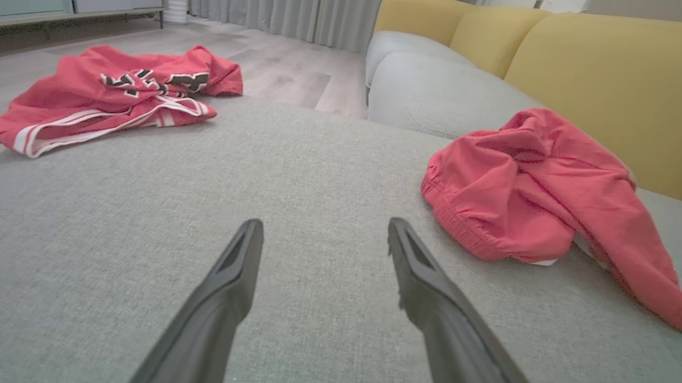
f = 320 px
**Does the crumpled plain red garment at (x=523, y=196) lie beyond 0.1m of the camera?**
yes

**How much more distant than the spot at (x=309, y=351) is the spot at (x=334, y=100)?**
1.706m

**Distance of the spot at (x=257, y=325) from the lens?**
0.170m

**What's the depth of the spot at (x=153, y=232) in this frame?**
0.204m

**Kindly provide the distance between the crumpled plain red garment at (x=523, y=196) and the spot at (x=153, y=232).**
0.274m

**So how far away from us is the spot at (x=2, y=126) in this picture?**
0.248m

